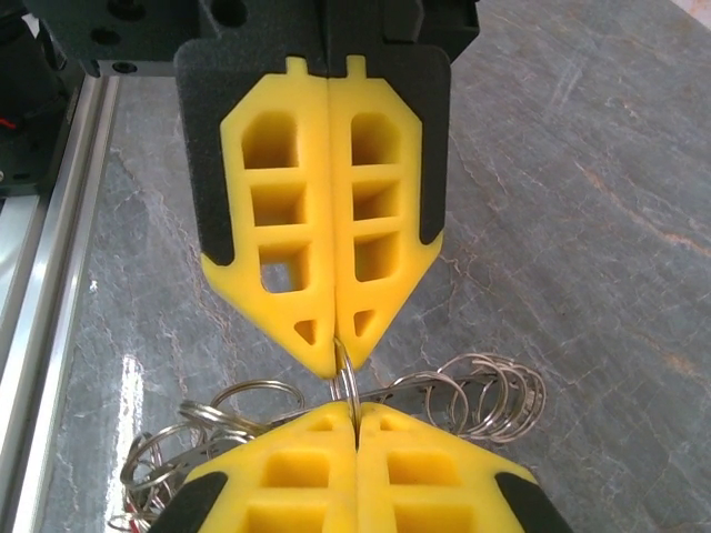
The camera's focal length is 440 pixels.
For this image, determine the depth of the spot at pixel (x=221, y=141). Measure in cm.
About 7.8 centimeters.
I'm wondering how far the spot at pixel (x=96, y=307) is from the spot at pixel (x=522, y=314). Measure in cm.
About 26.7 centimeters.
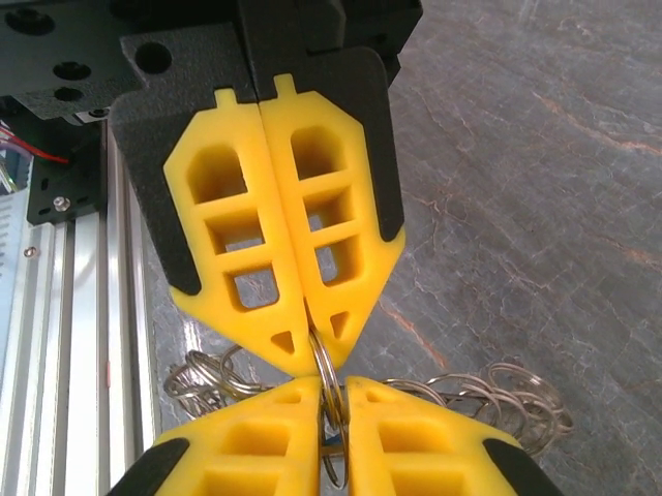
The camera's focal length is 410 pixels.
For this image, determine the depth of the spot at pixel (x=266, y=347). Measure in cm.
About 8.9 centimeters.
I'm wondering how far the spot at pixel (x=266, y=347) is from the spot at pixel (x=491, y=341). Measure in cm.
About 22.5 centimeters.
